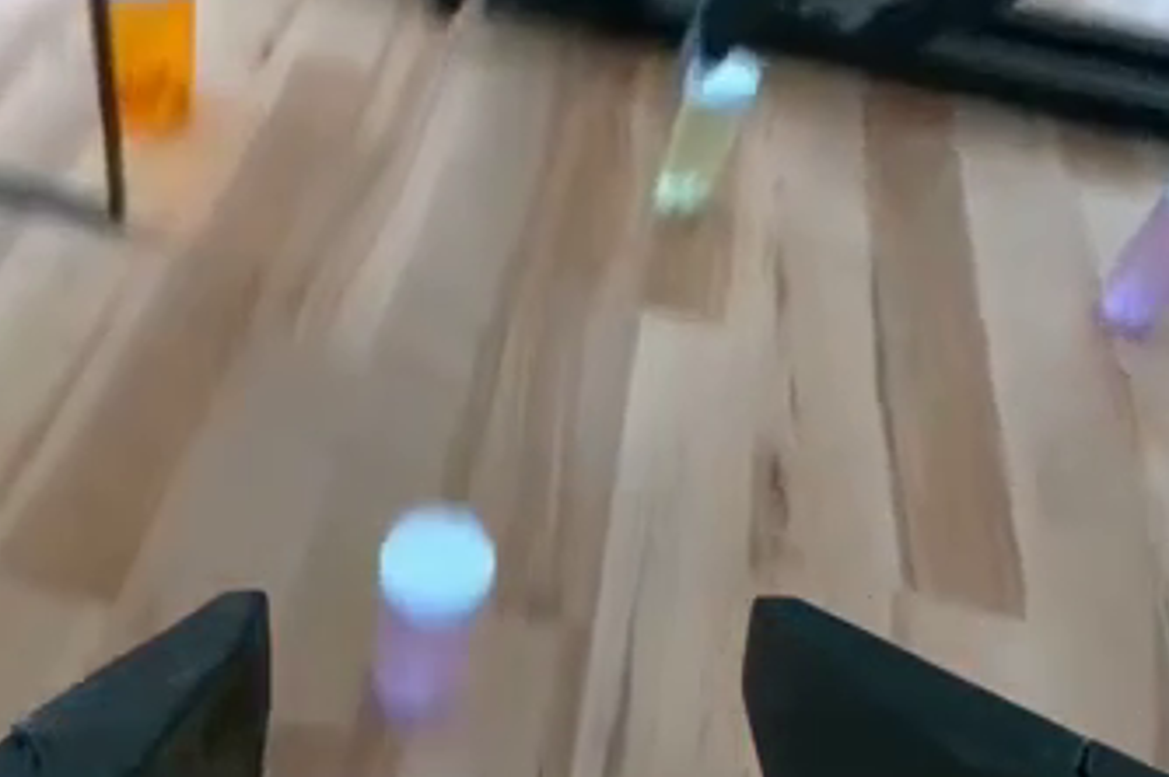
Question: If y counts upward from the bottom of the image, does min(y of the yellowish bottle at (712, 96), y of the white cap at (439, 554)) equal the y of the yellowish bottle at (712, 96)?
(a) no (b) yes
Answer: (a)

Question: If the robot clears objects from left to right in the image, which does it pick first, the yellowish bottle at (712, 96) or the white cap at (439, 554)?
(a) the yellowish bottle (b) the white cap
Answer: (b)

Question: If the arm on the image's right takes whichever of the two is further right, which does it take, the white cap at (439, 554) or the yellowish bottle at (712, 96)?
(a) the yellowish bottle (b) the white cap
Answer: (a)

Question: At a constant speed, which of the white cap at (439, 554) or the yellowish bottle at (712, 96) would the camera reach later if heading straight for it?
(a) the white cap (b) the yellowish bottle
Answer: (b)

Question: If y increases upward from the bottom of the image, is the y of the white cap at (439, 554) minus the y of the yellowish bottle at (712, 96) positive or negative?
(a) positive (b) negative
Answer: (b)

